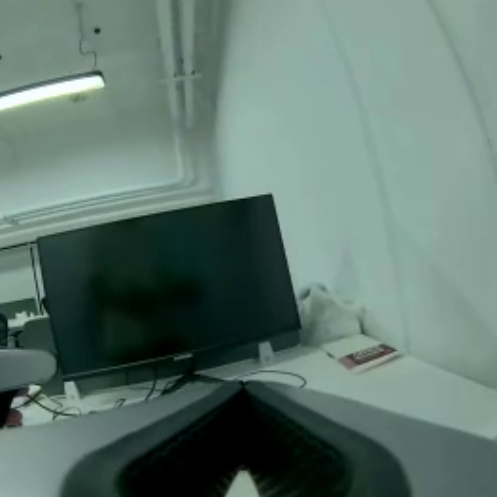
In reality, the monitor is 337 millimetres wide.
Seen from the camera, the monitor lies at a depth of 643 millimetres.
